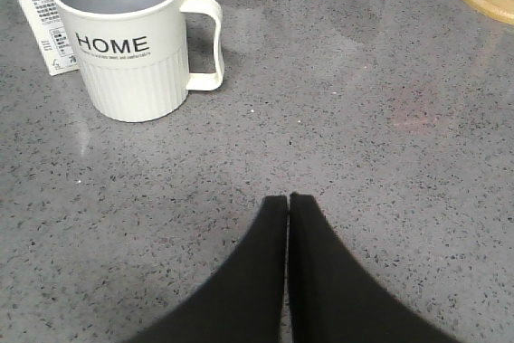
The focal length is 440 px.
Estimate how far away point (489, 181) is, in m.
0.328
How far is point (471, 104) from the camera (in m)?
0.386
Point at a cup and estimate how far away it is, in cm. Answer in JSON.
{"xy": [123, 4], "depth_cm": 34.4}
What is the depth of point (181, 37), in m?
0.319
